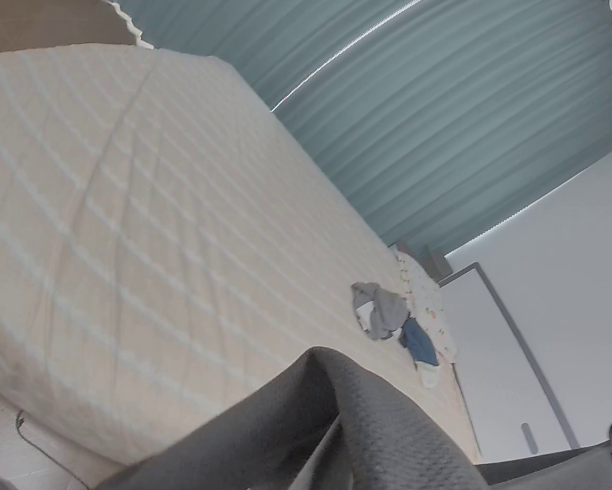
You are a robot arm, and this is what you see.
The point at <533, 220> farther than the point at <172, 153> by? Use metres. Answer: 0.93m
Less than 0.9m between the lens and the point at <427, 296>? Reply YES or NO. Answer: NO
From where this photo was taken, how far away is the point at <470, 94>? Use metres. Answer: 1.42m
I'd like the distance from the camera to the point at <296, 227>. Use metres. Answer: 0.91m
distance camera the point at <344, 291>
Use metres. Answer: 0.92m
Let me know the depth of the point at <585, 201>. Use metres. Answer: 1.27m
